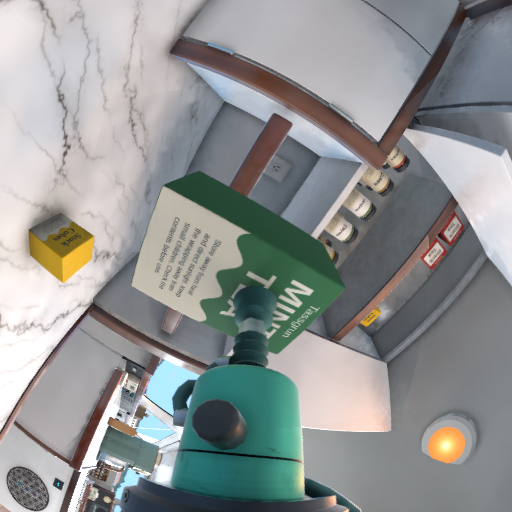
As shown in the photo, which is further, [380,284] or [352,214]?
[352,214]

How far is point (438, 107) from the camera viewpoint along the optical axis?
0.195m

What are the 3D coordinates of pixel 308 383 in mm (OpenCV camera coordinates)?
(112, 272, 407)

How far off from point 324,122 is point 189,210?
0.818 ft

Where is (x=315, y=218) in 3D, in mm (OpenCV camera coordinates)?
(121, -76, 431)

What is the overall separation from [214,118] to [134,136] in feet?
1.328

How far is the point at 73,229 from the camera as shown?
20.3 cm

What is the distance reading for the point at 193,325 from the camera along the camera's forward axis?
0.554 metres

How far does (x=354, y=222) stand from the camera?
68.9 centimetres

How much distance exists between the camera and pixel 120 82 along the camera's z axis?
17.3 cm

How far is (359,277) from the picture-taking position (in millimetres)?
589

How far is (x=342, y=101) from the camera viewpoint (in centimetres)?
22.9

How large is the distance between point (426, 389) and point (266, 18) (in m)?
0.886

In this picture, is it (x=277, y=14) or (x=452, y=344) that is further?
(x=452, y=344)

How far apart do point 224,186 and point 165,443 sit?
3.507 metres

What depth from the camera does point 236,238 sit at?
10.4cm

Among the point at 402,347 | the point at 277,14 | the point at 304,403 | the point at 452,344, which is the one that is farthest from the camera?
the point at 402,347

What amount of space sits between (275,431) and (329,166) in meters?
0.568

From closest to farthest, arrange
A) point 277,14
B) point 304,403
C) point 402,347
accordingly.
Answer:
1. point 277,14
2. point 304,403
3. point 402,347

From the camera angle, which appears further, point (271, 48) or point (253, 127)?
point (253, 127)

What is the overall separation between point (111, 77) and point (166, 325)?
48.4 cm

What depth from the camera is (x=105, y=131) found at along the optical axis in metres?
0.212

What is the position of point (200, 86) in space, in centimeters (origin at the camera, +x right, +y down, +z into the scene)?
(-12.2, -37.2, 37.3)
